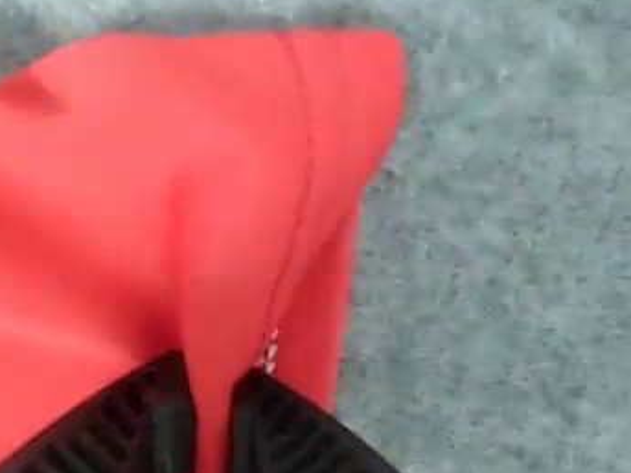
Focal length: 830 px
The camera sees the point at (372, 398) at a depth of 12.8 centimetres.
Relative to the camera, the point at (324, 323) sits at a depth of 12.2 centimetres.
From where the picture was taken, the point at (289, 122) is about 11.3 centimetres away.
The range from the camera to the point at (453, 59) is 12.1 centimetres.
The distance between the lens and the point at (514, 267) is 12.8 centimetres.
As the crow flies, the point at (372, 398) to the point at (539, 398) is 2.7 centimetres.
The camera depth at the point at (539, 398) is 13.2 centimetres.
The distance of the point at (514, 267) from the point at (337, 256) is about 2.8 centimetres.
